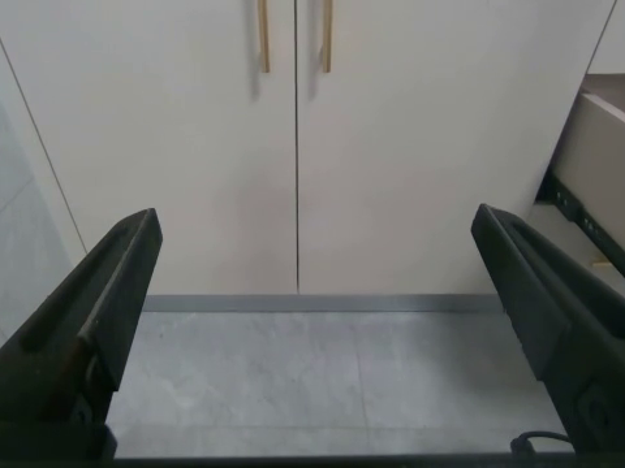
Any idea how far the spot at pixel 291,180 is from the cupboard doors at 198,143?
6.4 inches

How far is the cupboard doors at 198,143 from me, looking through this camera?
26.1 inches

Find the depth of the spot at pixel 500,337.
37.7 inches

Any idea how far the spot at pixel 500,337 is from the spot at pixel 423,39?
26.5 inches

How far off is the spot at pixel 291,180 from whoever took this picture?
28.2 inches

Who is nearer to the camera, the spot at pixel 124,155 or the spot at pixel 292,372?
The spot at pixel 124,155

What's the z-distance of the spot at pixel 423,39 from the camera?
22.9 inches

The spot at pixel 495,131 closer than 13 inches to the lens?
No

